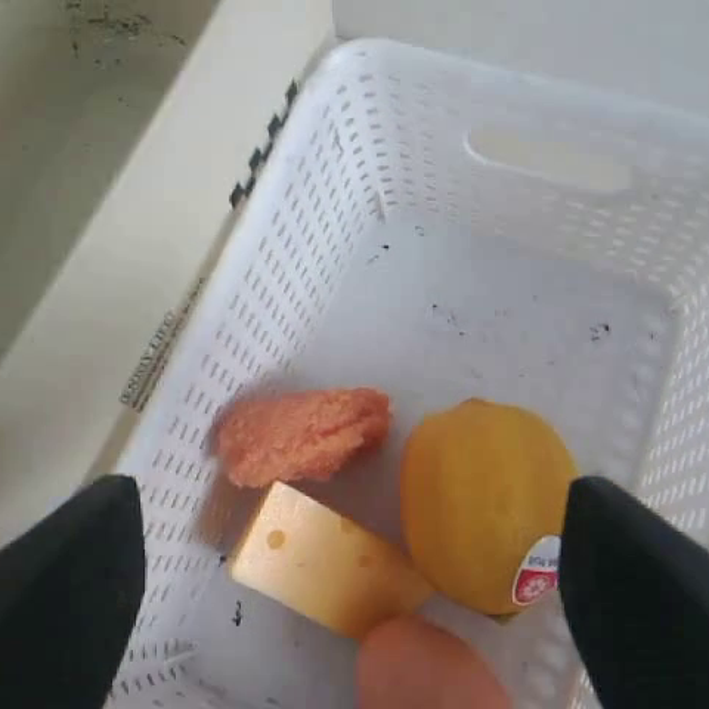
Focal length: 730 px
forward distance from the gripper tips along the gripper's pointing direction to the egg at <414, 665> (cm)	6.7
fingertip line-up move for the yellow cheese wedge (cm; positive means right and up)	[-1.3, -7.4]
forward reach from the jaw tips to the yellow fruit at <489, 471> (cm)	8.1
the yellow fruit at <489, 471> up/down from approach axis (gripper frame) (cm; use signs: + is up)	-4.1
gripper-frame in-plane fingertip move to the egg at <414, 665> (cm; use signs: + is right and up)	[2.0, -9.9]
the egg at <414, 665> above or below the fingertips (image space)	below
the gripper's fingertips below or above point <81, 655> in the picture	above
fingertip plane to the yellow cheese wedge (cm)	8.7
